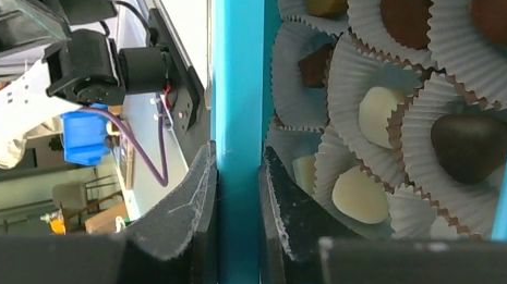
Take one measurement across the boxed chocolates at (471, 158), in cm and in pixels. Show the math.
Physical span ≈ 3.1 cm
Edges: (471, 114), (471, 184)
Span in the image = 184 − 114 = 70 px
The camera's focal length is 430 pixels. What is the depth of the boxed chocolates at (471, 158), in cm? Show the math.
Depth = focal length × physical span ÷ span in the image = 430 × 3.1 ÷ 70 = 19.0 cm
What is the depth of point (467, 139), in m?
0.18
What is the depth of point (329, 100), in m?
0.25
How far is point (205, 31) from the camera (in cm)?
47.5
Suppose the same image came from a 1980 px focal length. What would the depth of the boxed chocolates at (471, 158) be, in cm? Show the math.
Depth = focal length × physical span ÷ span in the image = 1980 × 3.1 ÷ 70 = 87.7 cm
